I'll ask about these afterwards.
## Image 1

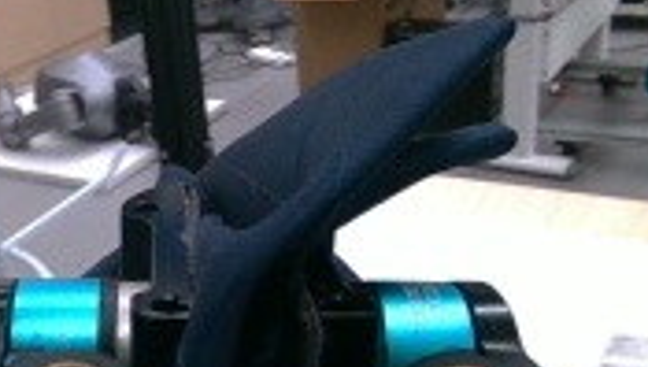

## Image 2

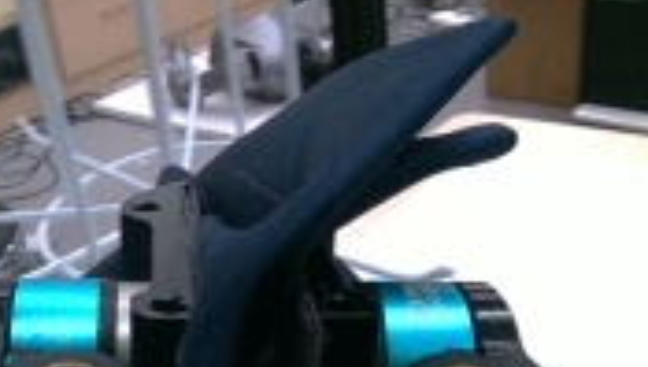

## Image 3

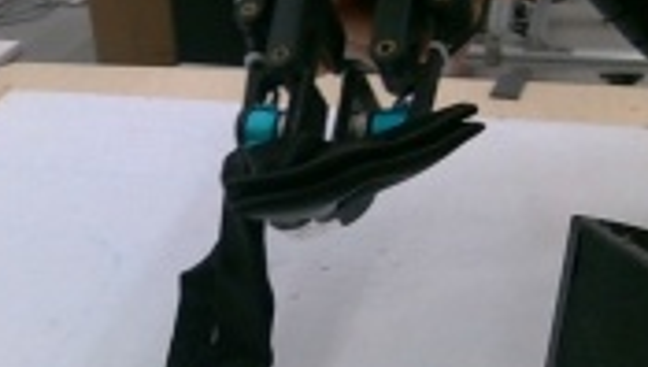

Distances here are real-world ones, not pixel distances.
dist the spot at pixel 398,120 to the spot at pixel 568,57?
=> 2.17 m.
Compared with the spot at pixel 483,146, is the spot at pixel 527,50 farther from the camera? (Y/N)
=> Y.
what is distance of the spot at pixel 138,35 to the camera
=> 2.30 m.
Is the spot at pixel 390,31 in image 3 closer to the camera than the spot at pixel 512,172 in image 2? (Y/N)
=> Y.
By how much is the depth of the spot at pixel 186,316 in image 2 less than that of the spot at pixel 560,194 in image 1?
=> 0.65 m.
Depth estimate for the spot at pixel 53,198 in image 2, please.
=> 2.20 m.
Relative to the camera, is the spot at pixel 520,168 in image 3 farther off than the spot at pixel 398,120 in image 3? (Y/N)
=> Y.
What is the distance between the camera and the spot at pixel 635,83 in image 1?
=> 2.71 m.
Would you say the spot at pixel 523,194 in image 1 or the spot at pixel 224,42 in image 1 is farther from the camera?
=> The spot at pixel 224,42 in image 1.
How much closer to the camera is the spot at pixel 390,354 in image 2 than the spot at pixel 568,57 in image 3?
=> 2.21 m.
